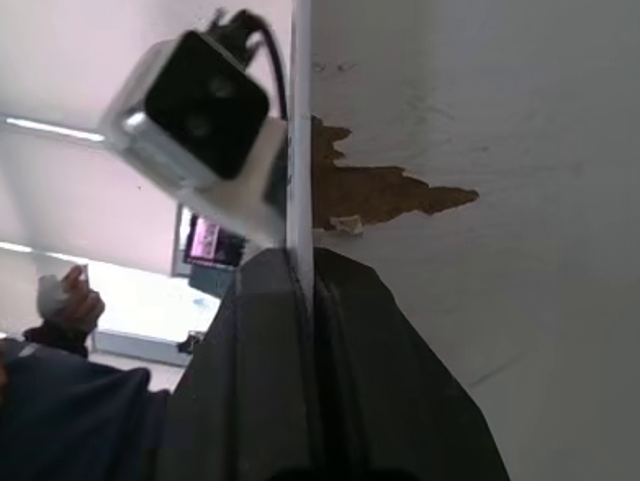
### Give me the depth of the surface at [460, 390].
7.2 centimeters

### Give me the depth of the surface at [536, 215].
12.4 centimeters

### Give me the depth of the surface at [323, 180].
12.1 centimeters

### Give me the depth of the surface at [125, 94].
21.9 centimeters

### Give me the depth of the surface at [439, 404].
6.9 centimeters

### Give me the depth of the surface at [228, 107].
21.8 centimeters

